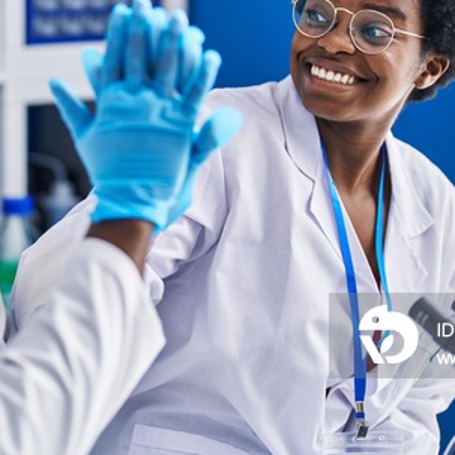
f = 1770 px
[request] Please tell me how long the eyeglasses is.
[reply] 16 cm.
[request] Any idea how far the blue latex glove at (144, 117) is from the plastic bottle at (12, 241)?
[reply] 109 cm.
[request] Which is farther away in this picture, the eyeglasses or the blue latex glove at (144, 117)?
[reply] The eyeglasses.
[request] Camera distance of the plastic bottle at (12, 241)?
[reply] 268 cm.
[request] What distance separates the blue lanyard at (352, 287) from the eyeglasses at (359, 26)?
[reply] 30 cm.
